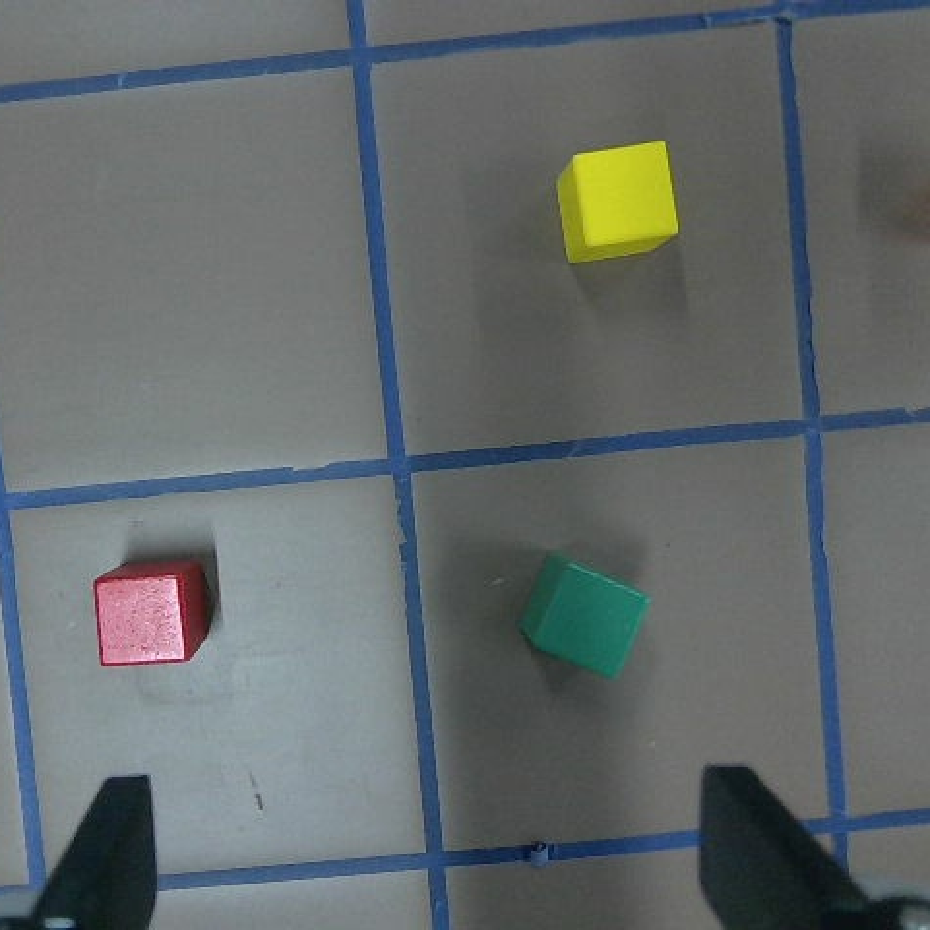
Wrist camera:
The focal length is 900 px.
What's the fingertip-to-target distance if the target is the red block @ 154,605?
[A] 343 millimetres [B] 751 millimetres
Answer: [A] 343 millimetres
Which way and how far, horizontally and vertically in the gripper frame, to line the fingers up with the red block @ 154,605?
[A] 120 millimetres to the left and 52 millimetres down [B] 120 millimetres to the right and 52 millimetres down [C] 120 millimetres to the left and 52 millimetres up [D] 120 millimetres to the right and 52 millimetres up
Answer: [A] 120 millimetres to the left and 52 millimetres down
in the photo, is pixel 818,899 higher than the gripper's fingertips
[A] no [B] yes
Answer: [A] no
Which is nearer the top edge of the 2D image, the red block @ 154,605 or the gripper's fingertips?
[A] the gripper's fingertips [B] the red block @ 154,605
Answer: [B] the red block @ 154,605
